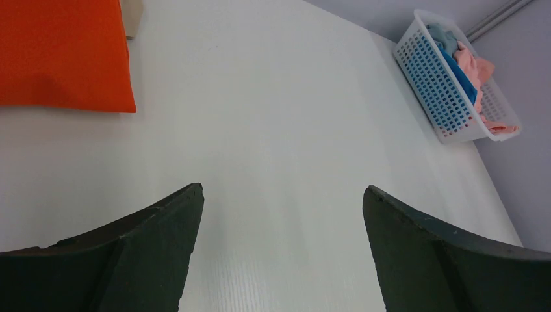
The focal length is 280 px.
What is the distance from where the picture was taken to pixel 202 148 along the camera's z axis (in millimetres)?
331

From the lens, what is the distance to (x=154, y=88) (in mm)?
331

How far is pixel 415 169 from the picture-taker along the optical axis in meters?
0.556

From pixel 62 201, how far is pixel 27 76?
10.5cm

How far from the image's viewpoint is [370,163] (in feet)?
1.598

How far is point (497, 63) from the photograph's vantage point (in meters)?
0.780

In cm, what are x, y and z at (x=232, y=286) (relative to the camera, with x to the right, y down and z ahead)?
(-4.8, 13.3, 28.4)

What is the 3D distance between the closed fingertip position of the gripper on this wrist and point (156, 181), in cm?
18.8

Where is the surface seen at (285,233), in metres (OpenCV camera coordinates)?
(0.006, 0.094, 0.342)

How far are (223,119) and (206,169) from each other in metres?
0.076

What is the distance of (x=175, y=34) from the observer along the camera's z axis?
38.0cm

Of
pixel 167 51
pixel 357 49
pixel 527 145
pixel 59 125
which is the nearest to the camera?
pixel 59 125

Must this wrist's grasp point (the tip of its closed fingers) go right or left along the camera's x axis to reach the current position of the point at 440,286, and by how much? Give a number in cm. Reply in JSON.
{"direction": "right", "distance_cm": 4.3}

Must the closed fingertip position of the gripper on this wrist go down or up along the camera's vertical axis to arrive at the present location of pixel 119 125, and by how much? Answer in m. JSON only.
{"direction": "up", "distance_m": 0.052}

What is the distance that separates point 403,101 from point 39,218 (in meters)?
0.665

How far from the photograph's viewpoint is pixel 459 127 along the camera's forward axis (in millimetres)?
621

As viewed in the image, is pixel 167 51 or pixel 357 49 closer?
pixel 167 51

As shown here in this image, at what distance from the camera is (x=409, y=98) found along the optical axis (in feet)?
2.210

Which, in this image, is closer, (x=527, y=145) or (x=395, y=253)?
(x=395, y=253)

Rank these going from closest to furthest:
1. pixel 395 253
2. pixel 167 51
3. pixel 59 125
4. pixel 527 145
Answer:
pixel 395 253
pixel 59 125
pixel 167 51
pixel 527 145

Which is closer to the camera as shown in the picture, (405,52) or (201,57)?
(201,57)

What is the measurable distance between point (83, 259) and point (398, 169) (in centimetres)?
53.4

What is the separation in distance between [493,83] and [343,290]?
730mm

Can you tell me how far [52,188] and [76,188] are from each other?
0.017 meters

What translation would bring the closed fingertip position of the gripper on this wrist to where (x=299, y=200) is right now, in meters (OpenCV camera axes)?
(0.026, 0.040, 0.225)

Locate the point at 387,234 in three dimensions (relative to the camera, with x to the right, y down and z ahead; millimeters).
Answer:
(43, 32, 113)

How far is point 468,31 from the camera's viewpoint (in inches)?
32.50
